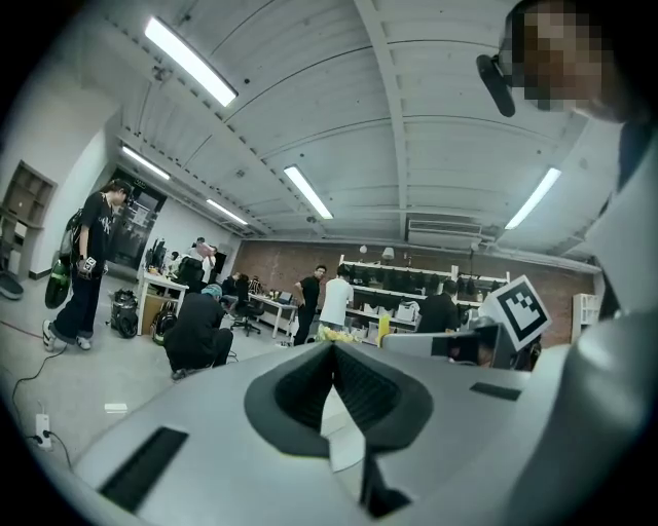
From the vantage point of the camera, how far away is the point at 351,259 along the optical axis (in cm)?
363.4

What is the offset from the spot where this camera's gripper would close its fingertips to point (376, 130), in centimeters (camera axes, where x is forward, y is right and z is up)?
(125.7, 52.9, 153.7)

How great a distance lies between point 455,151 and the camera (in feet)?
4.065

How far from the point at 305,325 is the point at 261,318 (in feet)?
7.653

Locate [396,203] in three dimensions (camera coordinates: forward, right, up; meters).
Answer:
(2.511, 1.200, 1.067)

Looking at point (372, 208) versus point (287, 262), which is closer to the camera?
point (372, 208)

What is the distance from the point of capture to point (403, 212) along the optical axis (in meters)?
2.283

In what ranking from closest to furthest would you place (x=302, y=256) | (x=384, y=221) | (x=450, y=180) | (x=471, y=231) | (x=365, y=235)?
1. (x=450, y=180)
2. (x=471, y=231)
3. (x=384, y=221)
4. (x=365, y=235)
5. (x=302, y=256)

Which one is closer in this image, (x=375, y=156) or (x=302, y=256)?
(x=375, y=156)

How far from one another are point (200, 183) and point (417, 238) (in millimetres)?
5002

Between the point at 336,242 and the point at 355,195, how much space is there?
1.458m

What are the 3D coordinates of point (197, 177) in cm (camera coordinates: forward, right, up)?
(264.2, -298.9, 199.5)

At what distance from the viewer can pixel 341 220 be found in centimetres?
350.0

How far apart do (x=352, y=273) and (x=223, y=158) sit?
3.148 m

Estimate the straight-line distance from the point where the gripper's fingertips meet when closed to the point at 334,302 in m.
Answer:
2.093

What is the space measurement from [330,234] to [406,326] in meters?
2.867

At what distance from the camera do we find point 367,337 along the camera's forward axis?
2.387 metres

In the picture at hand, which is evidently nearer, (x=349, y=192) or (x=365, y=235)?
(x=349, y=192)

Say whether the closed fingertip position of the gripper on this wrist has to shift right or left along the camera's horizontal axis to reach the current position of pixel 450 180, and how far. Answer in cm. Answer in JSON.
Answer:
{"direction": "right", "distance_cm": 167.5}

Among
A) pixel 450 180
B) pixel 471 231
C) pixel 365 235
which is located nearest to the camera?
pixel 450 180

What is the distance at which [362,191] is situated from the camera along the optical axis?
2.430 meters

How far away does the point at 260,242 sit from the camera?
5.179m

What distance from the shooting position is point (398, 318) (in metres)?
2.217

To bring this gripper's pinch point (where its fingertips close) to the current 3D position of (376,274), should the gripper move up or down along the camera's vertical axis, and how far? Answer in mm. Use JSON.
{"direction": "down", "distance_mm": 136}

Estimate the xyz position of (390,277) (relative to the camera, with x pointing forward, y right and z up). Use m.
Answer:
(2.518, 1.047, -0.237)

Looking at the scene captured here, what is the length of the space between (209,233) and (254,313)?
3476 mm

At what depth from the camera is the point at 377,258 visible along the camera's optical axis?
332.3 cm
